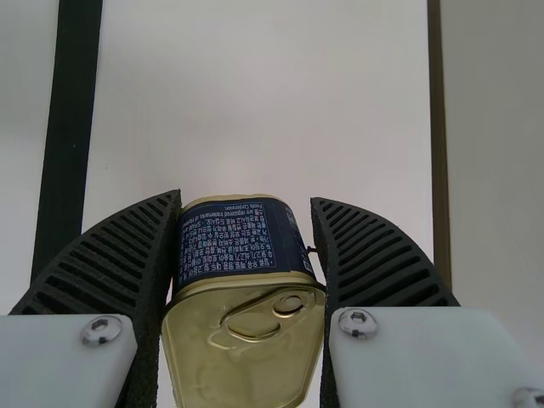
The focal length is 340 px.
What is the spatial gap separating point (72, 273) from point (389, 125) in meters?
0.284

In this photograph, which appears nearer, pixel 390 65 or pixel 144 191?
pixel 144 191

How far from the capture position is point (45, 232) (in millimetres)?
201

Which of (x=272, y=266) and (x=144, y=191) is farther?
(x=144, y=191)

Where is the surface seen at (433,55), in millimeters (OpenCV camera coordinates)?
(161, -147, 329)

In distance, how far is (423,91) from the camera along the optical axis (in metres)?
0.320

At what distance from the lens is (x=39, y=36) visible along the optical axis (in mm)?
211

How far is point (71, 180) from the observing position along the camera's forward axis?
0.209 meters

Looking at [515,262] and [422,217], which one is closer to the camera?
[422,217]

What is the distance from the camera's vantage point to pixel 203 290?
0.090 metres

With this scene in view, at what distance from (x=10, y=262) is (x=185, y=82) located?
16.0 centimetres

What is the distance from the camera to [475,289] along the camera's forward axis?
0.323m

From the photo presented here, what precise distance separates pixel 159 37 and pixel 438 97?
26.0 centimetres

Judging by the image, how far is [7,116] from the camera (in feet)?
0.659

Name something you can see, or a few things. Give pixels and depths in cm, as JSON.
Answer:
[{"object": "can", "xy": [242, 343], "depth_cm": 10.0}]

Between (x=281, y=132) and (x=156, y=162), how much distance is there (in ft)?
0.320

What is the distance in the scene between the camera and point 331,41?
0.944ft

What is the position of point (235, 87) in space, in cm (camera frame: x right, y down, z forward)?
(-2.8, -8.8, 25.3)
